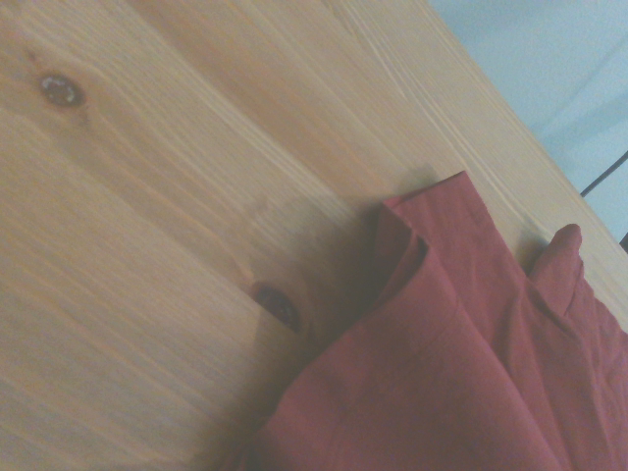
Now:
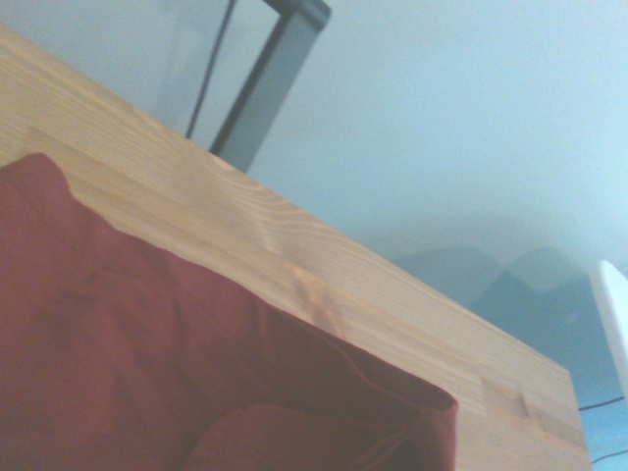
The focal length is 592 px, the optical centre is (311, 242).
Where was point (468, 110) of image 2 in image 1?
out of view
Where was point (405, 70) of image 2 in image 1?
out of view
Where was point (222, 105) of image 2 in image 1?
hidden
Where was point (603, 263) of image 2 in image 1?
out of view
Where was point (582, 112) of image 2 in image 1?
out of view
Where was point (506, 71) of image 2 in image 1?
out of view
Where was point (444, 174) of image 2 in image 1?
out of view
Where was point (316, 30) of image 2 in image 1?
out of view
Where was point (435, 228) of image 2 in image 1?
out of view
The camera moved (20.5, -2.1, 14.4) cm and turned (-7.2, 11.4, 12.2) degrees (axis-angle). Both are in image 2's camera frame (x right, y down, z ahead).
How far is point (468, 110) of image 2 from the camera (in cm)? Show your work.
In image 1: out of view, so can't triangulate
Depth ≈ 69.1 cm
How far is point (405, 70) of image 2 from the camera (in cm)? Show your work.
In image 1: out of view, so can't triangulate
Depth ≈ 63.0 cm
